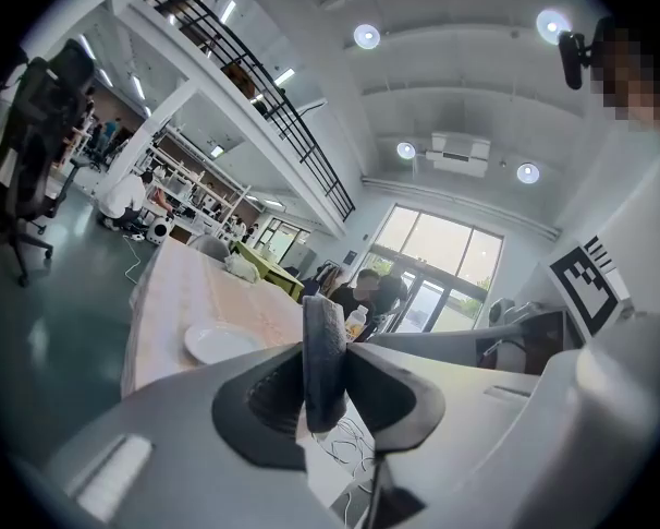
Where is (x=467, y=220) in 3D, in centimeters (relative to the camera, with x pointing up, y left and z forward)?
(123.2, -388.7, 377.9)

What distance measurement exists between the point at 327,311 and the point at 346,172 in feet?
18.107

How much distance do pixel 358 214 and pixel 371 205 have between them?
53.2 centimetres

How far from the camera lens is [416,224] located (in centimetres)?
460.3

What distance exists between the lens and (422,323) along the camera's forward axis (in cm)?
371.4

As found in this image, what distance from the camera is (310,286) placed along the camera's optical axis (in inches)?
101.67

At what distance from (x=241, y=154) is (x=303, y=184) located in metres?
1.597

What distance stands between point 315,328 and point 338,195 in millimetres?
5243

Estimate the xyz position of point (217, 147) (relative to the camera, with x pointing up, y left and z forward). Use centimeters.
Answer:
(282.4, 271.3, 300.5)

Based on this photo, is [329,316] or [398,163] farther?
[398,163]

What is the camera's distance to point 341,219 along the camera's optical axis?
16.501 feet

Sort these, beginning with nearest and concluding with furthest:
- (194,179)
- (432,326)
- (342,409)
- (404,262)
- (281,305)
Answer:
(342,409) → (281,305) → (194,179) → (432,326) → (404,262)

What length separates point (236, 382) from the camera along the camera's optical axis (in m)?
0.053

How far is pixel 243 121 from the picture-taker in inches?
82.03

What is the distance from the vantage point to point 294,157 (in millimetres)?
3090

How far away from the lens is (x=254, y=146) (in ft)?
8.353

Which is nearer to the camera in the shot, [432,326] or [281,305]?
[281,305]

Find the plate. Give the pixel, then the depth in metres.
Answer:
(222, 343), 0.250 metres
